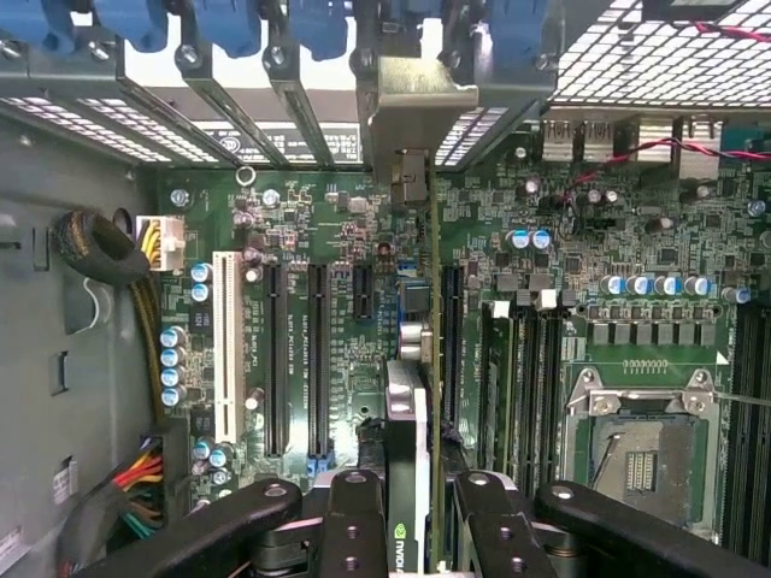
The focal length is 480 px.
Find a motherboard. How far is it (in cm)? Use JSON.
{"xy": [590, 304], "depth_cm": 22.4}
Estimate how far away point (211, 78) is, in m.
0.11
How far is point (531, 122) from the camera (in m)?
0.19
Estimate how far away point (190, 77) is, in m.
0.11
